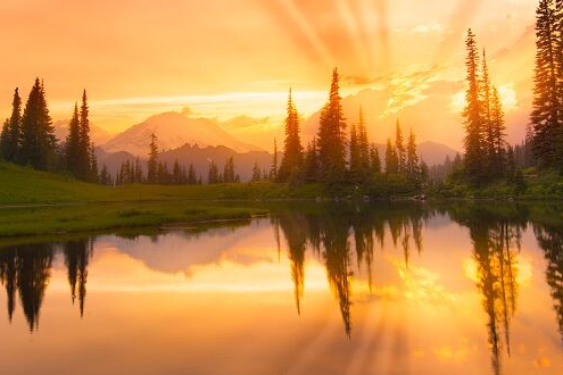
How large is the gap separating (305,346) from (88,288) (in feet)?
40.0

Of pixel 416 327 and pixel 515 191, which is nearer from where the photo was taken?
pixel 416 327

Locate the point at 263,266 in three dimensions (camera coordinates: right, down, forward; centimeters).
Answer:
(-100, 393, 2793)

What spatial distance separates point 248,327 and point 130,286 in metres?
8.61

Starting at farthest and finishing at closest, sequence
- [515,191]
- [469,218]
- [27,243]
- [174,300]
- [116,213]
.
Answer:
[515,191], [116,213], [469,218], [27,243], [174,300]

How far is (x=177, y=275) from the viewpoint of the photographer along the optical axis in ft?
85.0

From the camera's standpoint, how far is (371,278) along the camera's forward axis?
23167mm

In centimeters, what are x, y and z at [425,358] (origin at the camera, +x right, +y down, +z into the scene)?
(322, 380, 1291)

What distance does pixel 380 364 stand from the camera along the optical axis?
12689 mm

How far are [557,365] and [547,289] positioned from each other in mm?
7550

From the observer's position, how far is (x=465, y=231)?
3931 centimetres

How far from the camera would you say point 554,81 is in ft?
246

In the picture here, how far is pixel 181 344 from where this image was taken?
48.8 feet

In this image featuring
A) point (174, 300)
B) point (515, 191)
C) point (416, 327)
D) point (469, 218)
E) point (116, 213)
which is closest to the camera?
point (416, 327)

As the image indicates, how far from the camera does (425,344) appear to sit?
1395 centimetres

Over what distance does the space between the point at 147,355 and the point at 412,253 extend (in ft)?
62.0

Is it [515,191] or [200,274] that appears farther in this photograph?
[515,191]

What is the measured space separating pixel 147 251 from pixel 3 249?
950cm

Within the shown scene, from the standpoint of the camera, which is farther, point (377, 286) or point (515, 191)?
point (515, 191)

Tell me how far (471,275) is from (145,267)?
15707mm

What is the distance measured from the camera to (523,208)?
55.3 metres

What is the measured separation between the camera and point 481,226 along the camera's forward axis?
41547 mm

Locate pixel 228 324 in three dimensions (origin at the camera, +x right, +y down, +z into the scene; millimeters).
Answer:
(-1682, 4118, 16929)
